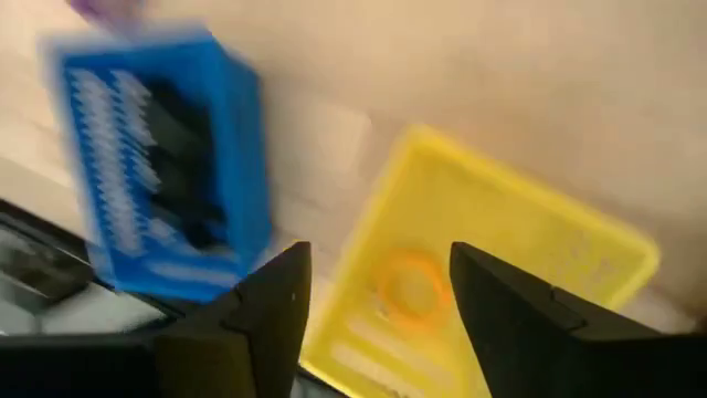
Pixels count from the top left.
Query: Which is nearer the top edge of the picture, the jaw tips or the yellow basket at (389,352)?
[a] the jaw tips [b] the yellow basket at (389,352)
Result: [a]
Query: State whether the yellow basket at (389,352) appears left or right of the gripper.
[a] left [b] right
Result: [b]
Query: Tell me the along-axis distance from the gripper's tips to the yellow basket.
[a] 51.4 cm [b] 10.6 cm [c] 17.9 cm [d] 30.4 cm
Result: [b]
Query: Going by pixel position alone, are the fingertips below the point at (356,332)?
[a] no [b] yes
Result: [a]
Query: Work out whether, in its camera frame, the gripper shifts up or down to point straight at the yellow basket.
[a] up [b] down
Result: [b]
